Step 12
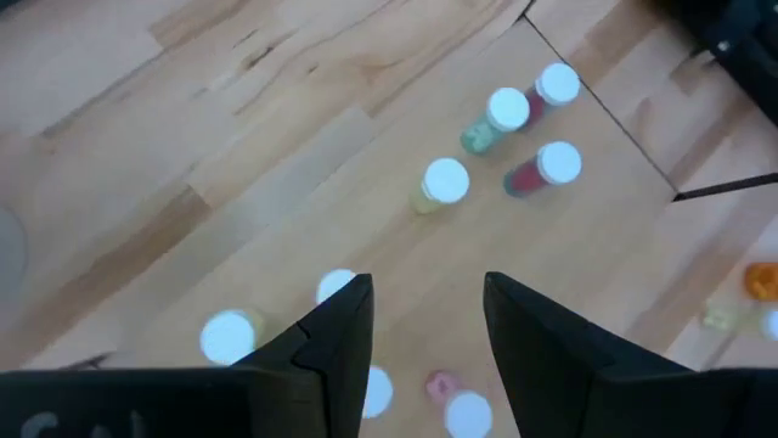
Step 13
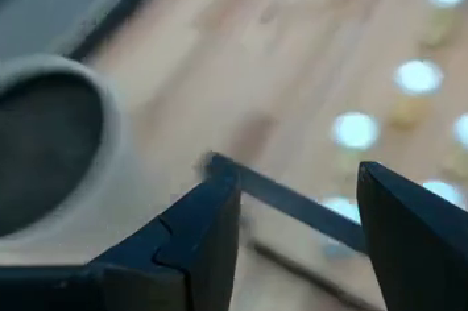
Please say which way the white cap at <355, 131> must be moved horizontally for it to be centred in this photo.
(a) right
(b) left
b

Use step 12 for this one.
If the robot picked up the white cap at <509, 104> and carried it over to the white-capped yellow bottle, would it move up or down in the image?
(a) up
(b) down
b

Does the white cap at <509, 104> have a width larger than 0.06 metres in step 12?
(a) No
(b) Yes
a

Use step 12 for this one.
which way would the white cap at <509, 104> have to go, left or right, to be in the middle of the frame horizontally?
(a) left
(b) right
a

